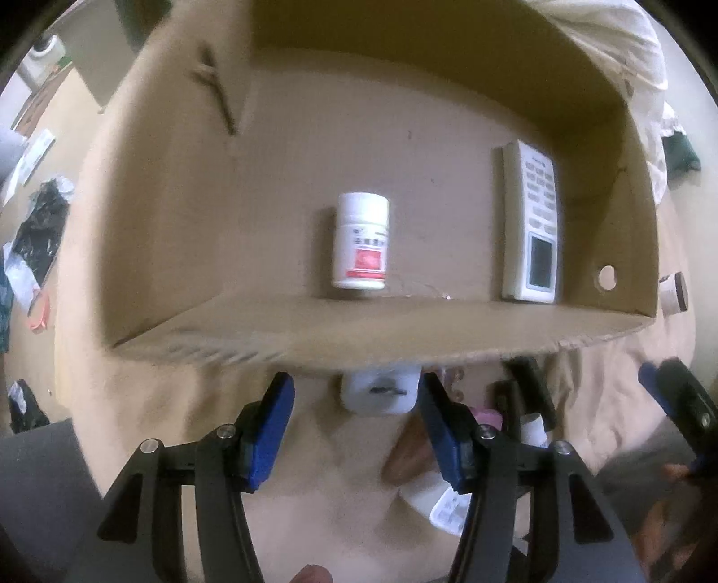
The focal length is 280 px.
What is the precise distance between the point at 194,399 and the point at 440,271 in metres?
0.16

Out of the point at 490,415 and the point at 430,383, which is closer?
the point at 430,383

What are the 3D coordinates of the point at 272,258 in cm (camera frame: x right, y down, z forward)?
(-4.5, -2.5, 14.1)

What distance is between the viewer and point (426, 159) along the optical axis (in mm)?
158

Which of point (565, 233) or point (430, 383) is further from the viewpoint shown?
point (565, 233)

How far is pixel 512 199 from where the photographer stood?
0.17 meters

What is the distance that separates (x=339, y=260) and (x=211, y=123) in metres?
0.09

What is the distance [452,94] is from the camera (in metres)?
0.16

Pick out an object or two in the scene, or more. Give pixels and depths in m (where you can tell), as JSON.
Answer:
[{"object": "white charger block", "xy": [380, 395], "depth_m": 0.137}, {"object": "cardboard box", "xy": [404, 332]}]

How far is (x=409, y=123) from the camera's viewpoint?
153 millimetres

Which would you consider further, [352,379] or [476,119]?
[476,119]

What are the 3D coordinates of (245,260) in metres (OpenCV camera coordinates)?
(-0.059, -0.024, 0.138)

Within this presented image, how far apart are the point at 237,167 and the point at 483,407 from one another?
215mm

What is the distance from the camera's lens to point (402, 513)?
0.14 meters

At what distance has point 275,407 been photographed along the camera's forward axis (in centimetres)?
9.0

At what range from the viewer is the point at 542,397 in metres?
0.17

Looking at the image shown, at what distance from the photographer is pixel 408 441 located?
15.0cm

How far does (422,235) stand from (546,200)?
4.42 inches
